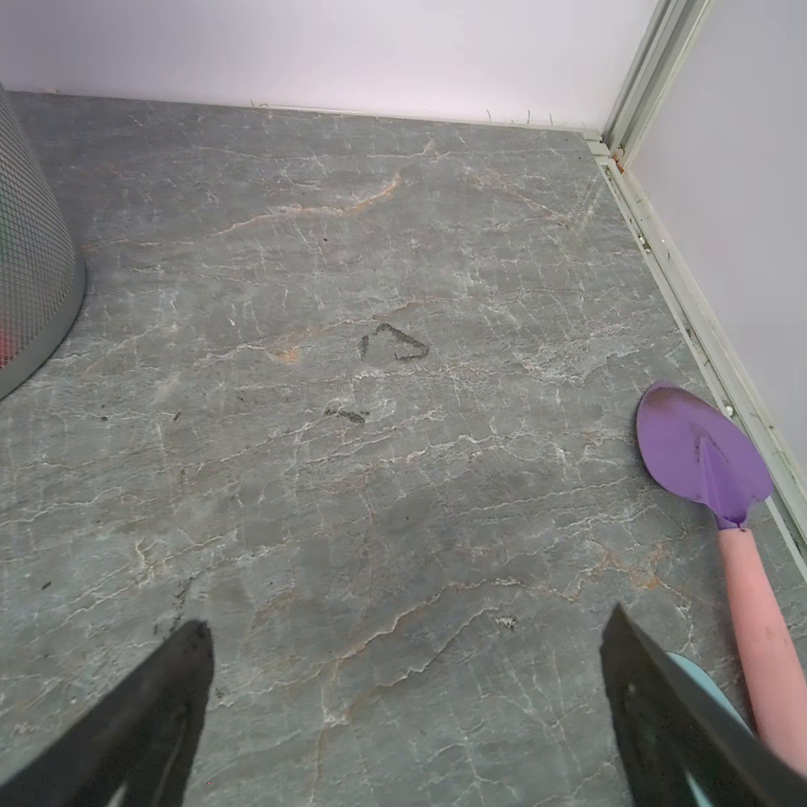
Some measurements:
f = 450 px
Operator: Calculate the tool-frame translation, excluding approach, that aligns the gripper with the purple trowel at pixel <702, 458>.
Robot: right by 7.2 inches; down by 2.8 inches
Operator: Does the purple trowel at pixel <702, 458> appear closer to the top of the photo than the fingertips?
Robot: yes
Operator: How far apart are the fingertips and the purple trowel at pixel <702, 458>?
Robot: 10.1 inches
